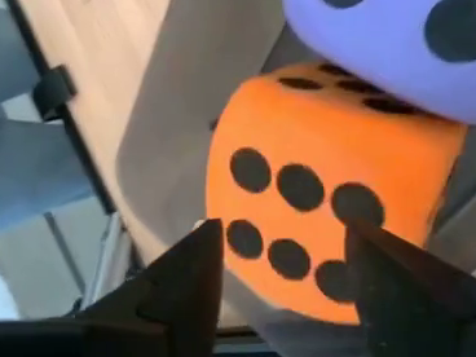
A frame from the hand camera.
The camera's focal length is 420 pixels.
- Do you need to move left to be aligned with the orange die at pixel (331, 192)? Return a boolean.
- False
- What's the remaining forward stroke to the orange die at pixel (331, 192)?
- Approximately 23mm.
